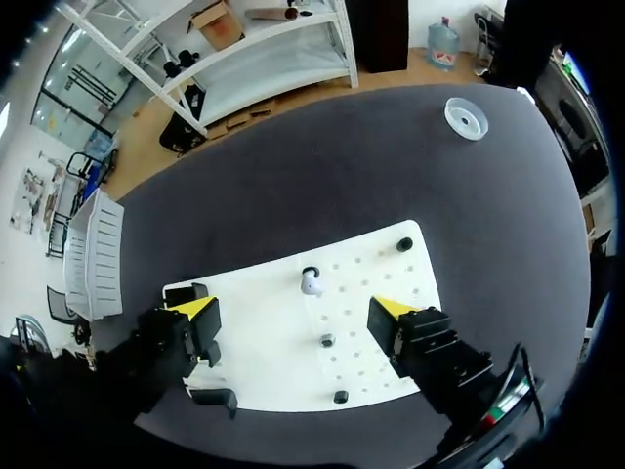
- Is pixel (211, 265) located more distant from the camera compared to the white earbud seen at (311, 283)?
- Yes.
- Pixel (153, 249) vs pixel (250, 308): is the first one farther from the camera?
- Yes.
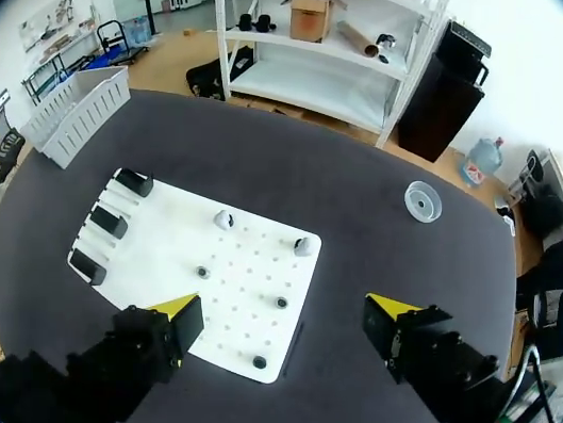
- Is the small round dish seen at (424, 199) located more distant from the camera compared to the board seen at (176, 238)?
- Yes.
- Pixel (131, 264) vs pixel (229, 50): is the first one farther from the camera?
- No.
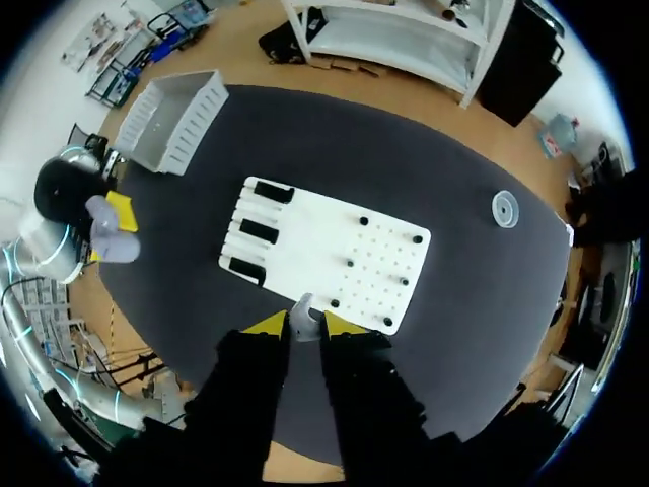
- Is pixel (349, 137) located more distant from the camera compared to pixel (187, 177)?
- No.
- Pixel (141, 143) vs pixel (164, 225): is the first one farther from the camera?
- Yes.
